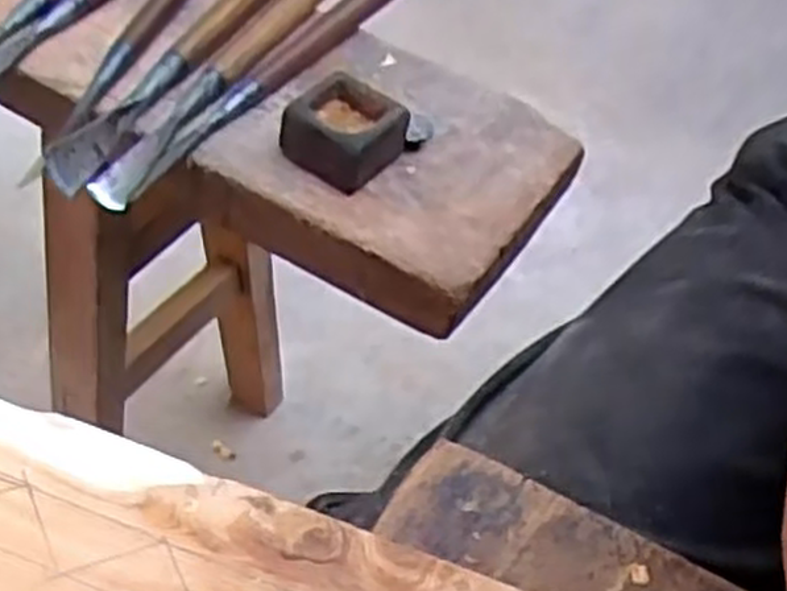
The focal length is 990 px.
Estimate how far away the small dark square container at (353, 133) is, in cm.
48.2
